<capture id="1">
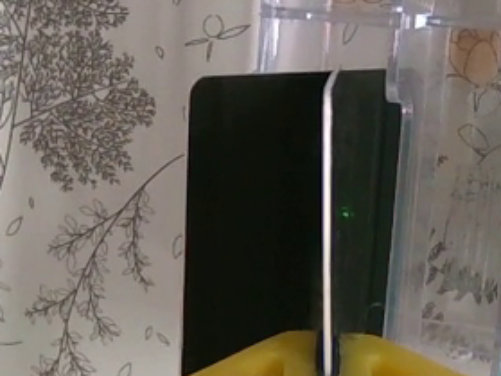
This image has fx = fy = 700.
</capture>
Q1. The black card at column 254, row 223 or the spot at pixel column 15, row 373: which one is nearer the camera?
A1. The black card at column 254, row 223

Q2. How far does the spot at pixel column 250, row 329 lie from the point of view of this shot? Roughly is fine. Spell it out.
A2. Twelve centimetres

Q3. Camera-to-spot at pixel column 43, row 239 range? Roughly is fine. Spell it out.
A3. Twenty-five centimetres

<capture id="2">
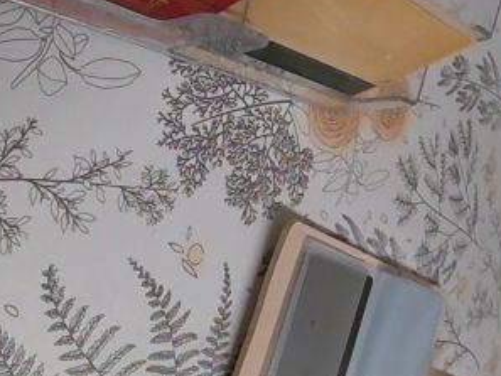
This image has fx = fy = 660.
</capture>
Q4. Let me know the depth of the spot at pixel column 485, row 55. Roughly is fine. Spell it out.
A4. Thirty-six centimetres

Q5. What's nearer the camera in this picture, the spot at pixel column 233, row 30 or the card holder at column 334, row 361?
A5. The spot at pixel column 233, row 30

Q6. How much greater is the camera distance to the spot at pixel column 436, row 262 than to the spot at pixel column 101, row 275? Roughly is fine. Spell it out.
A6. Seventeen centimetres

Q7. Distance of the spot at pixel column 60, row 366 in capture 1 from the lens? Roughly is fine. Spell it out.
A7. Twenty-six centimetres

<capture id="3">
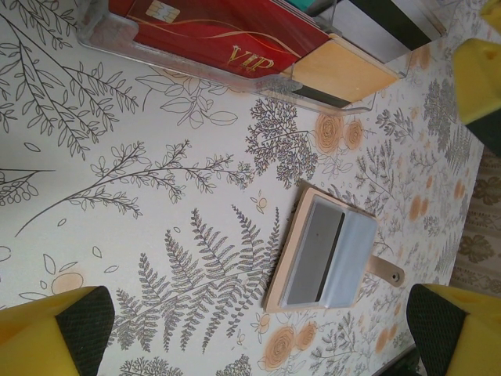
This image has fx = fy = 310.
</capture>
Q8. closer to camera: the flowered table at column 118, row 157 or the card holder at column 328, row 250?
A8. The flowered table

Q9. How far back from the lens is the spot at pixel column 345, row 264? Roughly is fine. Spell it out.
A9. Thirty centimetres

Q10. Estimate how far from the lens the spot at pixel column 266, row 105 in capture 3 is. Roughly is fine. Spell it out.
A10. Twenty centimetres

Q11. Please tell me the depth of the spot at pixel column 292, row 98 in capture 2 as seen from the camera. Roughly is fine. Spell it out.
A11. Twenty-four centimetres

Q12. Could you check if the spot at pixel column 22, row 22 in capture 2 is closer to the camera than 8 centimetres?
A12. No

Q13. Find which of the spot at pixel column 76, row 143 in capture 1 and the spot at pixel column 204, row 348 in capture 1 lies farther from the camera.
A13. The spot at pixel column 76, row 143 in capture 1

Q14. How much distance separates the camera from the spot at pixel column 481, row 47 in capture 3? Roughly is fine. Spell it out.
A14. Fourteen centimetres

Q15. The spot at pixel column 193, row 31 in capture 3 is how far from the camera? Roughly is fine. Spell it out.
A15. Twelve centimetres

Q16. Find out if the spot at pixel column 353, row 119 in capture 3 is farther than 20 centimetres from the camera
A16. Yes

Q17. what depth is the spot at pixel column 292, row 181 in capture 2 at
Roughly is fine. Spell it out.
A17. Twenty-five centimetres

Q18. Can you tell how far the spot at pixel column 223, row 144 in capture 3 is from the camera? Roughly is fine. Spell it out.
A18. Eighteen centimetres

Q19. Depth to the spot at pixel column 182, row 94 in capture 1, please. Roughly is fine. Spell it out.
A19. Twenty-two centimetres

